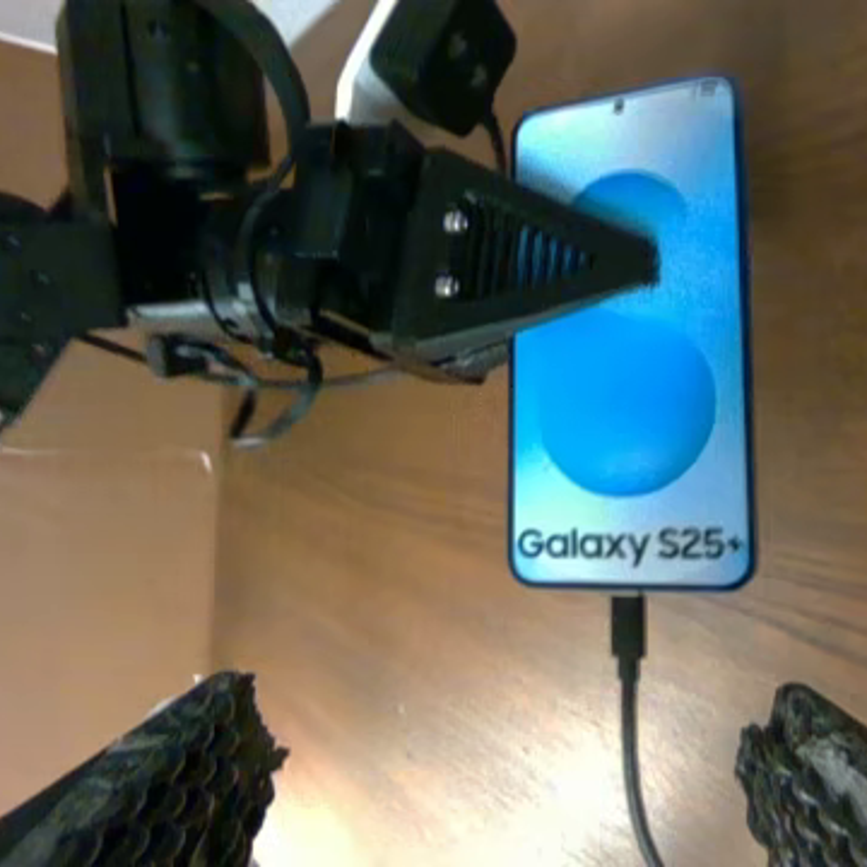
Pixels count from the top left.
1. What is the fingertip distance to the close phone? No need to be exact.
From the end effector fingertips to the close phone it is 6 inches.
